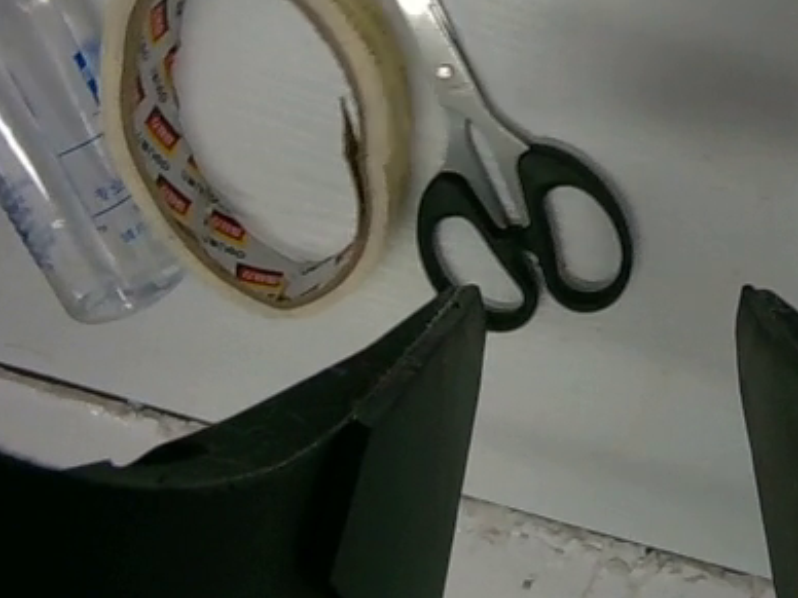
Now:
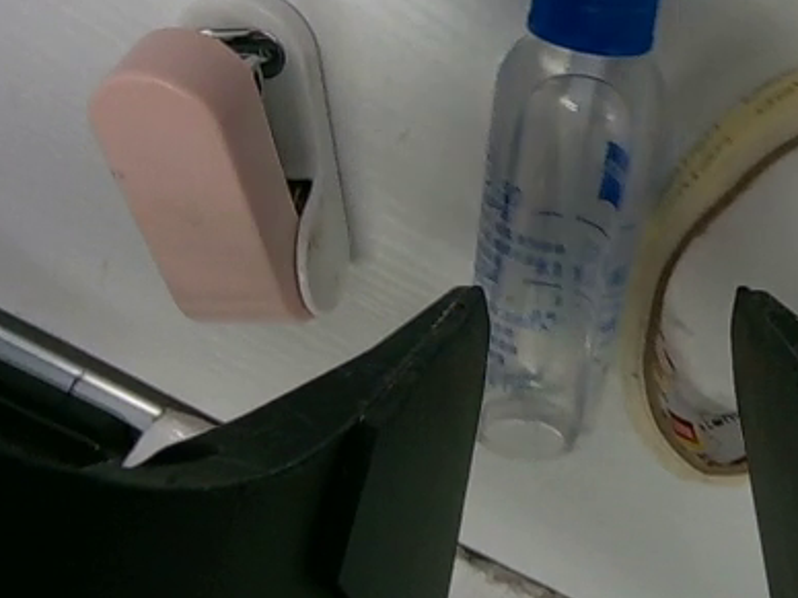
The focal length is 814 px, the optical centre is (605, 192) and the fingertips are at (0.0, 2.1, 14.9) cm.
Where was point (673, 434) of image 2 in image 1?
[237, 279]
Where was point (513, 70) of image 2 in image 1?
out of view
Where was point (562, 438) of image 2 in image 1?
[128, 299]
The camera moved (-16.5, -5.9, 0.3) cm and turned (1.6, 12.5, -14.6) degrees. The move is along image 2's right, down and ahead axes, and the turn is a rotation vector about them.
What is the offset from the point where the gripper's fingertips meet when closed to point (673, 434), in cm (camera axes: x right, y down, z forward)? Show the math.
Same point in image 1: (237, 279)
Lens distortion: small
Corrected for the turn = (237, 279) rotated by (-1.6, -12.5, 14.6) degrees = (-19, 182)
Parallax in x = -19 − 673 = -692 px
Pixels from centre = -19 − 605 = -624 px
Depth = (focal length × move right − pixels from centre × move ahead) / parallax = (814 × (-16.5) − (-624) × 0.3) / (-692) = (-13431 − (-187.2)) / (-692) = -13243.8 / (-692) = 19.1 cm
Right of the camera = (x − centre x) × depth / focal length = (673 − 605) × 19.1 / 814 = 1.6 cm
Down from the camera = (y − centre y) × depth / focal length = (434 − 192) × 19.1 / 814 = 5.7 cm
Offset = (right, down, depth) − fingertips = (1.6, 5.7, 19.1) − (0.0, 2.1, 14.9) = (1.6, 3.6, 4.2) cm
If I closed now, would that point be between the fingertips? no
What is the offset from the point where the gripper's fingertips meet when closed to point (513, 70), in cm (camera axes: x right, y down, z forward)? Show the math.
Same point in image 1: out of view, so can't triangulate
Depth ≈ 15.1 cm
Right of the camera = (x − centre x) × depth / focal length = (513 − 605) × 15.1 / 814 = -1.7 cm
Down from the camera = (y − centre y) × depth / focal length = (70 − 192) × 15.1 / 814 = -2.3 cm
Offset = (right, down, depth) − fingertips = (-1.7, -2.3, 15.1) − (0.0, 2.1, 14.9) = (-1.7, -4.4, 0.2) cm
If I closed now, would that point be between the fingertips? no
